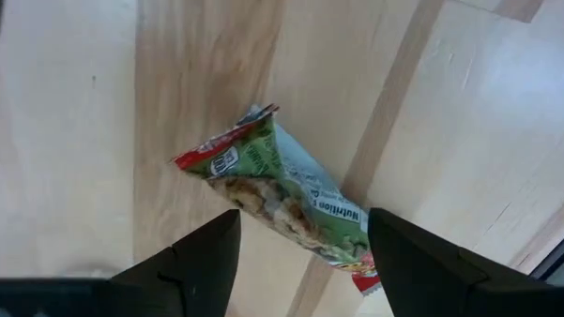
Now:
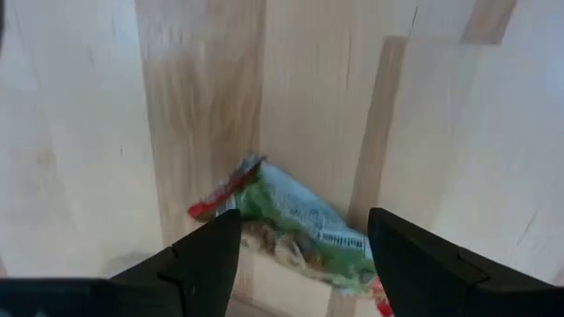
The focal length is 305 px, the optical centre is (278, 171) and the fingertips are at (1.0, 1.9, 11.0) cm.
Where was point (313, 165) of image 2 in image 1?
[319, 126]
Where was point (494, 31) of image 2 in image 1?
[525, 9]
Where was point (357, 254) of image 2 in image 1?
[352, 226]
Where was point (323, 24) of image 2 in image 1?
out of view
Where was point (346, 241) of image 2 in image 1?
[342, 212]
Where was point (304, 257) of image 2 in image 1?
[304, 225]
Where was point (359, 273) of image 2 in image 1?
[353, 246]
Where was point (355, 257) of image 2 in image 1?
[350, 229]
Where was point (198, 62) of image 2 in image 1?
out of view
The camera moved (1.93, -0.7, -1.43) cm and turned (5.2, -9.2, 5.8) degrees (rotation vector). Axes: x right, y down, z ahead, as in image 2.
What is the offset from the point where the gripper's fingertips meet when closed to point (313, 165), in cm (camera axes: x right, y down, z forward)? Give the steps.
Match in image 1: (319, 126)
Lens distortion: small
Corrected for the turn = (319, 126) rotated by (-5.2, 9.2, -5.8) degrees = (366, 146)
Shift in x = 366 - 313 = 53 px
Pixels from centre = 366 - 278 = 88 px
Depth = (focal length * move right - pixels from centre * move ahead) / shift = (305 * 1.93 - 88 * (-1.43)) / 53 = (588.65 - (-125.84)) / 53 = 714.49 / 53 = 13.5 cm
Right of the camera = (x - centre x) * depth / focal length = (313 - 278) * 13.5 / 305 = 1.5 cm
Down from the camera = (y - centre y) * depth / focal length = (165 - 171) * 13.5 / 305 = -0.3 cm
From the fingertips = (right, down, depth) - fingertips = (1.5, -0.3, 13.5) - (1.0, 1.9, 11.0) = (0.5, -2.2, 2.5) cm
Between the fingers? no
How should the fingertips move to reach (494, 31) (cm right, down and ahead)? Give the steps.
Match in image 1: (525, 9)
Lens distortion: small
Corrected for the turn = (525, 9) rotated by (-5.2, 9.2, -5.8) degrees = (583, -7)
Shift in x = 583 - 494 = 89 px
Pixels from centre = 583 - 278 = 305 px
Depth = (focal length * move right - pixels from centre * move ahead) / shift = (305 * 1.93 - 305 * (-1.43)) / 89 = (588.65 - (-436.15)) / 89 = 1024.8 / 89 = 11.5 cm
Right of the camera = (x - centre x) * depth / focal length = (494 - 278) * 11.5 / 305 = 8.1 cm
Down from the camera = (y - centre y) * depth / focal length = (31 - 171) * 11.5 / 305 = -5.3 cm
From the fingertips = (right, down, depth) - fingertips = (8.1, -5.3, 11.5) - (1.0, 1.9, 11.0) = (7.1, -7.2, 0.5) cm
Between the fingers? no
